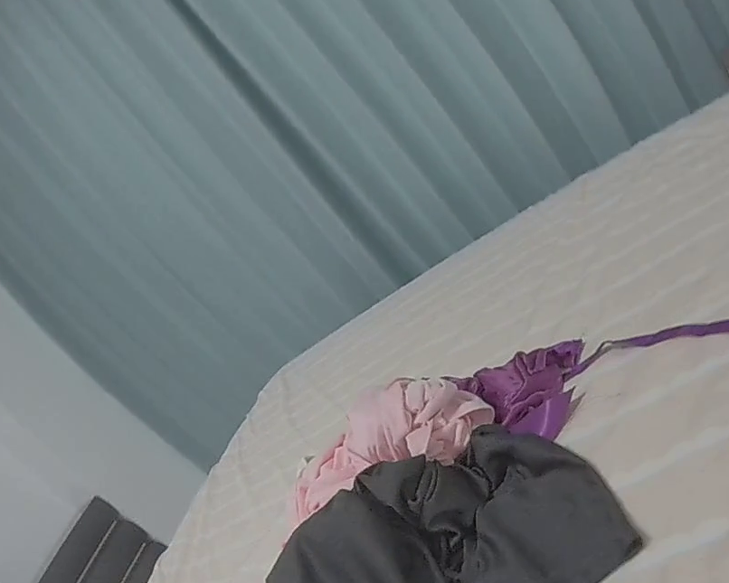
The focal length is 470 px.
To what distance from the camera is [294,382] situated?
1.336 m

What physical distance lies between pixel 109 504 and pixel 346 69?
2201mm

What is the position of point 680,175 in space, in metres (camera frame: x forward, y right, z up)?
(0.683, 0.520, 0.221)

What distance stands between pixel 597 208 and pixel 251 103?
1.179 metres

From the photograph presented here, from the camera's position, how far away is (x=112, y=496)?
215.5cm

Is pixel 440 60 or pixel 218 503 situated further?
pixel 440 60

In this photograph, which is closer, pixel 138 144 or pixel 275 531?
pixel 275 531

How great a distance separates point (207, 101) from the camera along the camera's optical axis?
1590 millimetres

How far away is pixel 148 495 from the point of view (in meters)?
2.280

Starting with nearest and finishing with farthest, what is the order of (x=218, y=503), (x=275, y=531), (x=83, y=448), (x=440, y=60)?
1. (x=275, y=531)
2. (x=218, y=503)
3. (x=440, y=60)
4. (x=83, y=448)

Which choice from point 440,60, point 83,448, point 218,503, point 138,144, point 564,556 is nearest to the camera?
point 564,556

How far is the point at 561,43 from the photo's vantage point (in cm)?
121.9

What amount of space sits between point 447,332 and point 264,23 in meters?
1.185

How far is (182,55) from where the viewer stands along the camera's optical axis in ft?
5.053

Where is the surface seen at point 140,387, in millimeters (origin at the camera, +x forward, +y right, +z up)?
(2350, -1163, -446)

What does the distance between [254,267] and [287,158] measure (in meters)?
0.457

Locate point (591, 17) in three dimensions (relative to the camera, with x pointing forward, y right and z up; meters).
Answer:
(1.162, 0.589, 0.807)

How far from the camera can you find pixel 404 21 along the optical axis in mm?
1319

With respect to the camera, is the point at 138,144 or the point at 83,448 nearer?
the point at 138,144

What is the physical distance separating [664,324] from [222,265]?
168.7 centimetres

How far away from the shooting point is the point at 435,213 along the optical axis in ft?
5.091

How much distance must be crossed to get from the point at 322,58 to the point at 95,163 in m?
1.012

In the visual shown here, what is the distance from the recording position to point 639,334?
0.440 meters
